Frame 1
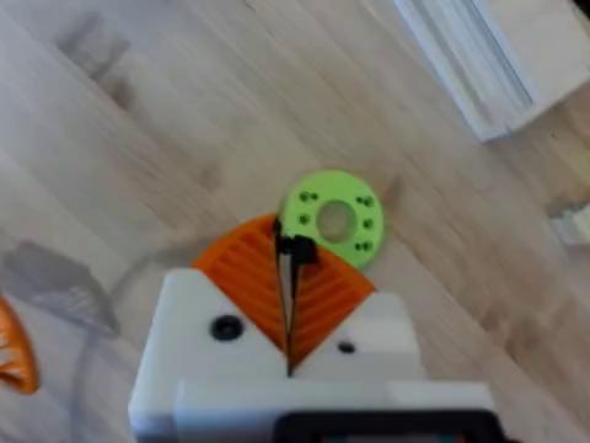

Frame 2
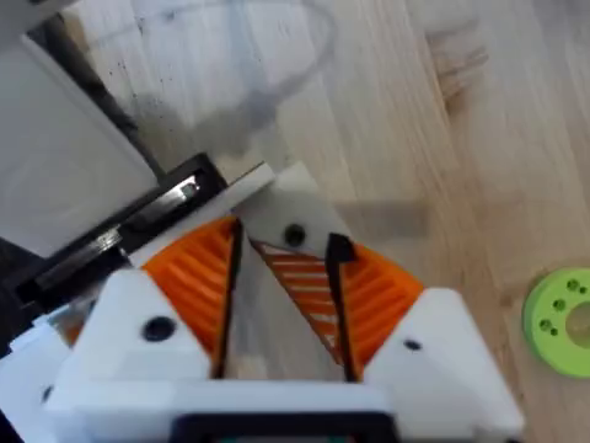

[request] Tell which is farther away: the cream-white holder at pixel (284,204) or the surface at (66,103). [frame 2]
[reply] The cream-white holder at pixel (284,204)
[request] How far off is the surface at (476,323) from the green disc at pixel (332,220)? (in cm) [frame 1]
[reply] Roughly 17.1 centimeters
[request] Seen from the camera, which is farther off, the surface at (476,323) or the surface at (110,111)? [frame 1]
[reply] The surface at (476,323)
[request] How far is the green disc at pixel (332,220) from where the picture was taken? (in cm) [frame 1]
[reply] Roughly 40.0 centimeters
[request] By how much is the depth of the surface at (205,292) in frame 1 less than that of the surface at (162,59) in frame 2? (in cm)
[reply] 21.8 centimeters
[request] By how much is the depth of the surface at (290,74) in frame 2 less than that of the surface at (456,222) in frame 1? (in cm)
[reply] 5.7 centimeters
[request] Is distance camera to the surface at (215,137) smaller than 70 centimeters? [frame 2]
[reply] Yes
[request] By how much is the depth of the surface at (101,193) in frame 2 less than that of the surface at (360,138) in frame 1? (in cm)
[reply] 23.9 centimeters
